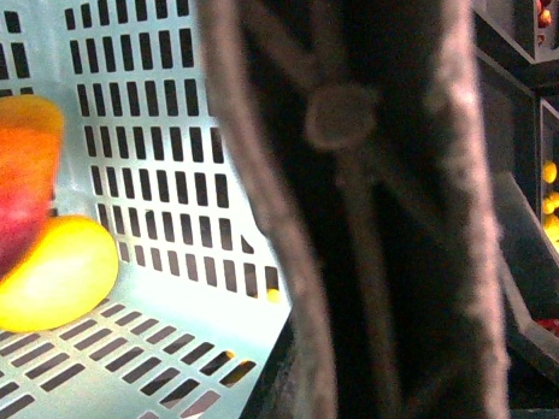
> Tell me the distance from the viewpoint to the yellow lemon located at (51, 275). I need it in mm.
279 mm.
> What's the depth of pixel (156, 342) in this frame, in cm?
29 cm.
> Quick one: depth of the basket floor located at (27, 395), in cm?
25 cm.
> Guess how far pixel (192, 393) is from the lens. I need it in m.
0.26 m.
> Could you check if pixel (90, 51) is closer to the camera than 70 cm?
Yes.
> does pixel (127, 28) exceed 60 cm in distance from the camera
No.
